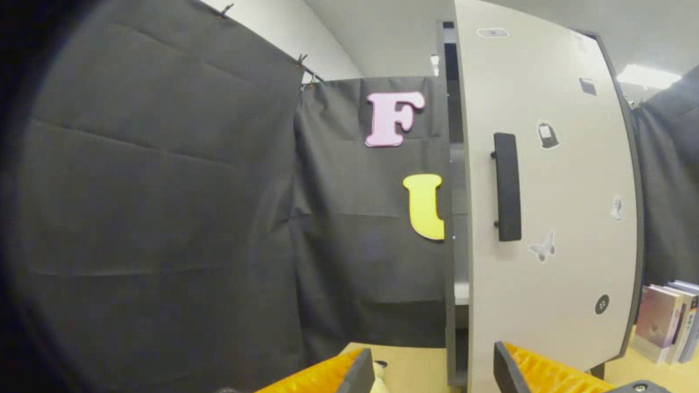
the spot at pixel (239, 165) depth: 108.8 centimetres
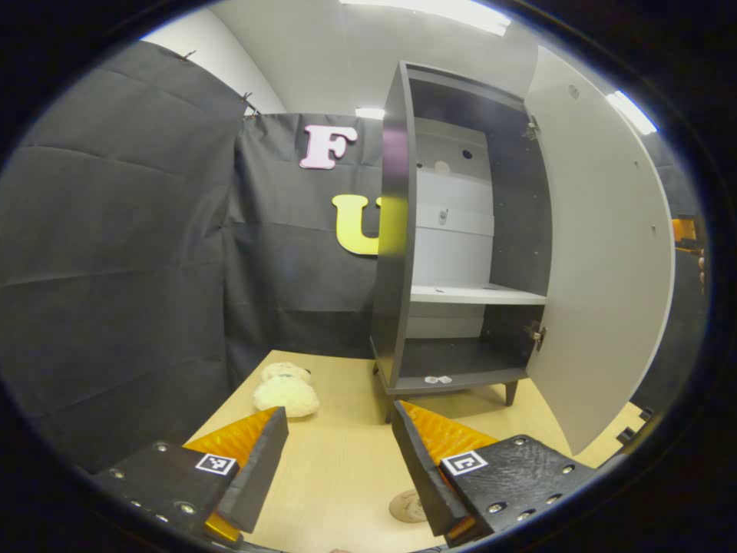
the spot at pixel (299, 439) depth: 38.0 centimetres
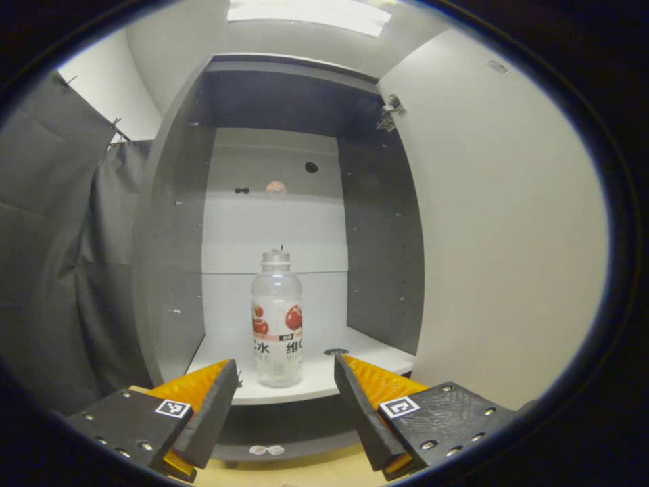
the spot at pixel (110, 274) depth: 53.6 centimetres
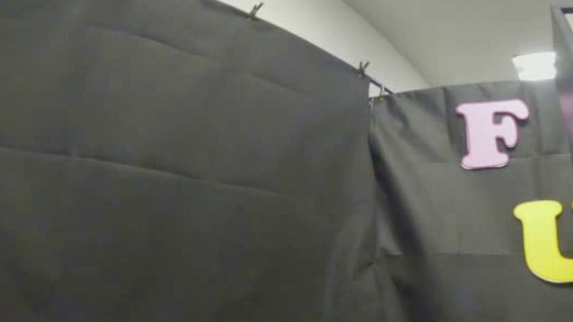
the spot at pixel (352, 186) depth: 128.0 centimetres
